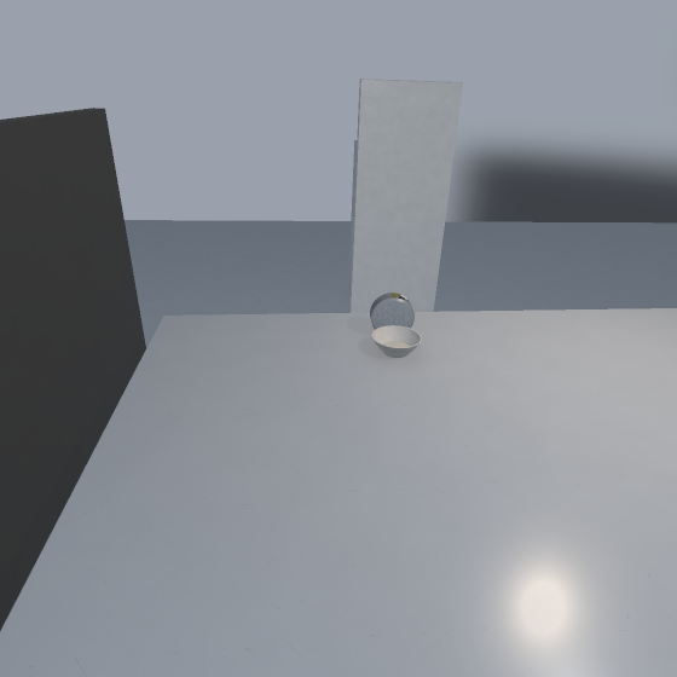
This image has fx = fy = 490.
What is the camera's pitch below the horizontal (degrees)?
27 deg
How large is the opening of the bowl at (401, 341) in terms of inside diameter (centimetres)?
8.7 cm
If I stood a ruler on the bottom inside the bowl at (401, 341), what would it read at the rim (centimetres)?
2.4 cm
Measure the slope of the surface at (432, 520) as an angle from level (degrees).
0 deg
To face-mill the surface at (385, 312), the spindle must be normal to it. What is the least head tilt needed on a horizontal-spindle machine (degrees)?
0 deg
